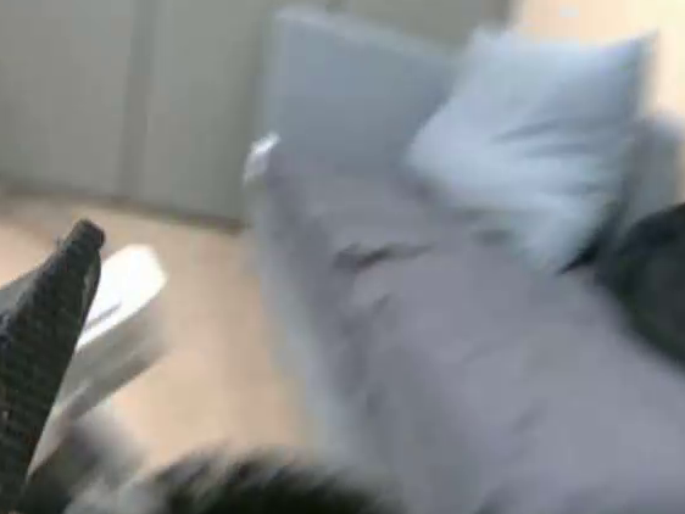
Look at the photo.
The camera sees the spot at pixel [552, 7] at a depth of 174 centimetres.
The estimated depth of the spot at pixel [329, 10] from the camera is 184 centimetres.
The image puts the spot at pixel [488, 155] at a depth of 130 centimetres.
In this image, the depth of the spot at pixel [23, 111] is roughly 174 centimetres.
